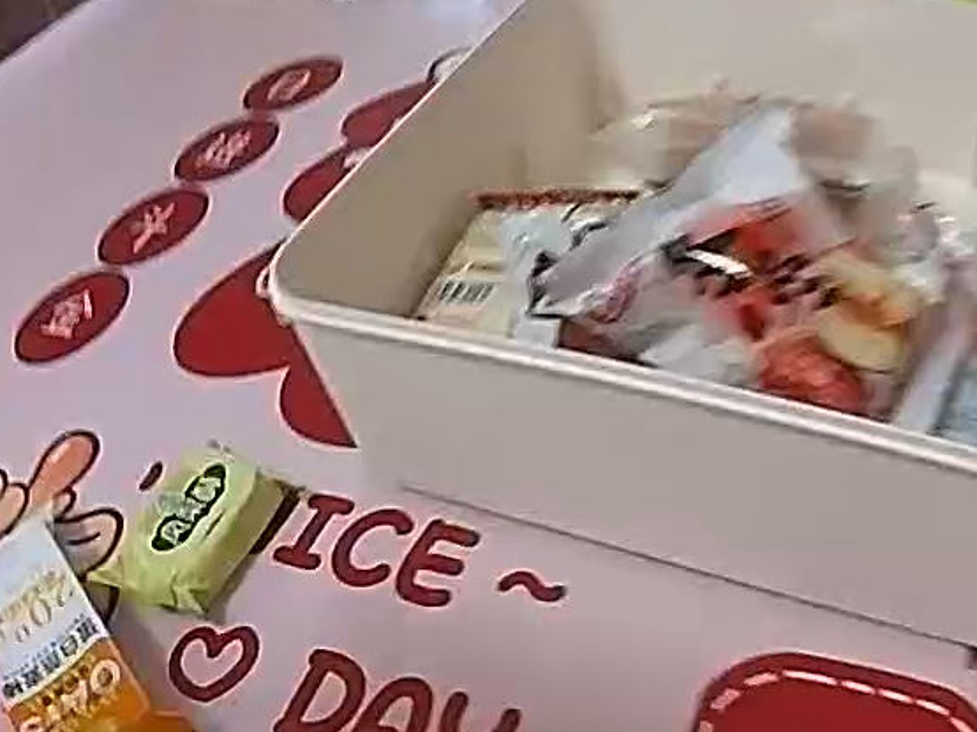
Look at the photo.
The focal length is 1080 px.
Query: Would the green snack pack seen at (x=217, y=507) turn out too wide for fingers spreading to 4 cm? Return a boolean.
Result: True
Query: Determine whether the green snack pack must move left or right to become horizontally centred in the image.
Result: Right
